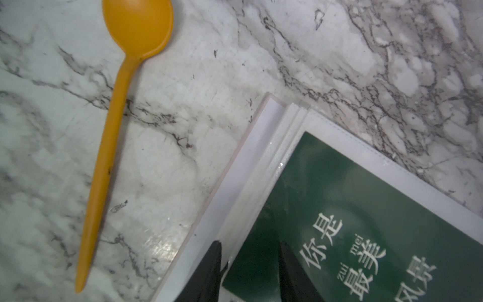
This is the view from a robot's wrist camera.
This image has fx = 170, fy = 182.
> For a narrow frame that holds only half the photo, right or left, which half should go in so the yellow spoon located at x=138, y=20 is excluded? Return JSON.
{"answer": "right"}
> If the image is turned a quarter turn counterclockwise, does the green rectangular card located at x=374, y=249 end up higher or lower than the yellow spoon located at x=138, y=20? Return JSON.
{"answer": "higher"}
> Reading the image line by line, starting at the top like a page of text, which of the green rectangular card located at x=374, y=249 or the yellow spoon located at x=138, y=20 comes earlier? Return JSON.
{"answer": "the yellow spoon"}
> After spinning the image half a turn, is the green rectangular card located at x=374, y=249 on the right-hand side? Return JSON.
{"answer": "no"}
